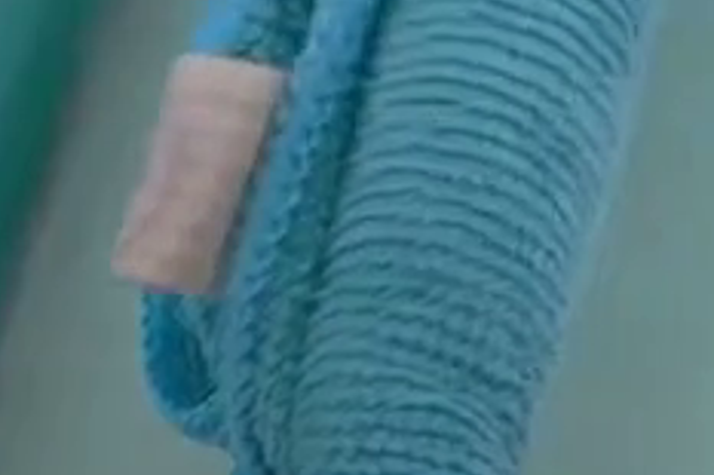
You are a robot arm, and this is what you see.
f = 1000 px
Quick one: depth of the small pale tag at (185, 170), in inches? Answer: 4.2
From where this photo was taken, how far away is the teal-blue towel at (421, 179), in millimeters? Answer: 88
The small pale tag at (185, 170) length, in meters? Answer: 0.026
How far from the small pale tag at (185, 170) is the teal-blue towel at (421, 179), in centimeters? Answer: 3.0
